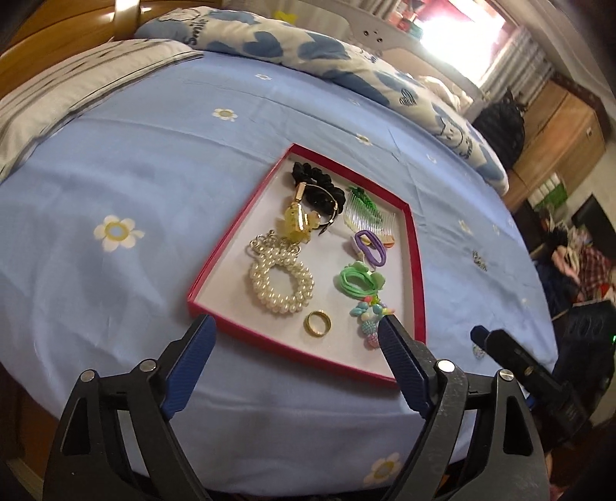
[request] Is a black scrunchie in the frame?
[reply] yes
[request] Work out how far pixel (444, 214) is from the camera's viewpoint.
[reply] around 46.1 centimetres
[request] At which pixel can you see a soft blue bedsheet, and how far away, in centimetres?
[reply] (134, 174), 22.2 centimetres
